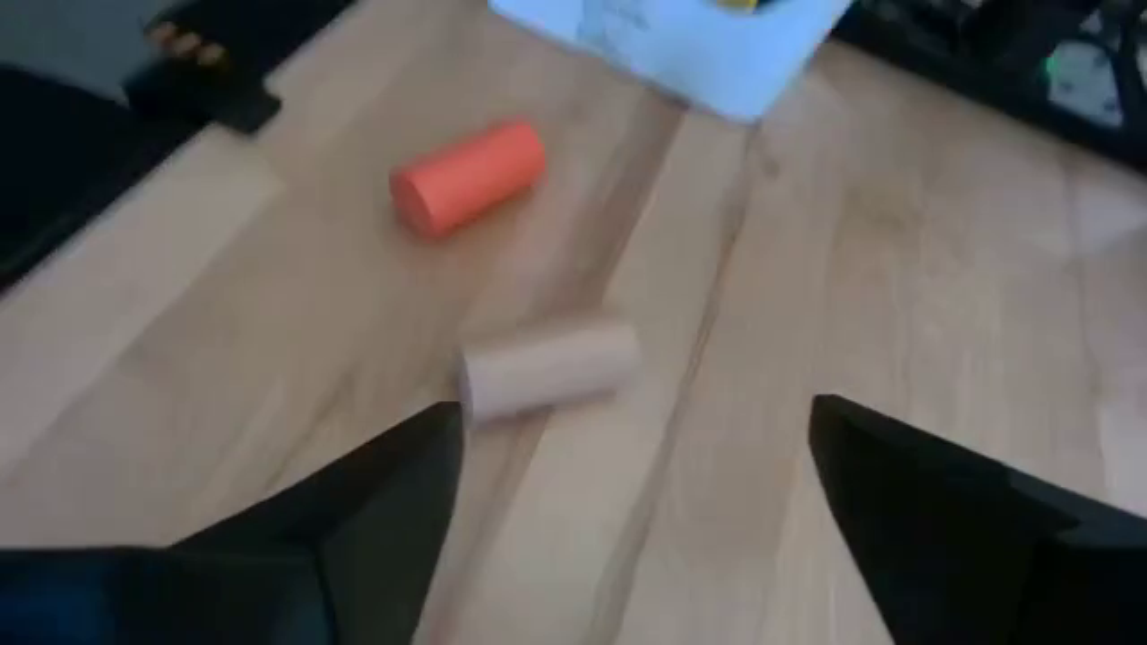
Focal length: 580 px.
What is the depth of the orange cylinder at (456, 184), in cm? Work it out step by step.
Physical span ≈ 6.6 cm
Edge pixels: (397, 212), (542, 145)
Apparent span = sqrt((542 - 397)^2 + (212 - 145)^2) = 160 px
Depth = focal length * physical span / apparent span = 580 * 6.6 / 160 = 23.9 cm
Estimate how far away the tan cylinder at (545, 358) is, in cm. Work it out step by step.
Physical span ≈ 2.6 cm
Edge pixels: (538, 326), (556, 401)
Apparent span = sqrt((556 - 538)^2 + (401 - 326)^2) = 77 px
Depth = focal length * physical span / apparent span = 580 * 2.6 / 77 = 19.6 cm
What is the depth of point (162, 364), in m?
0.19
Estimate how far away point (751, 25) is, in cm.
27.2
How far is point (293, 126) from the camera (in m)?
0.25
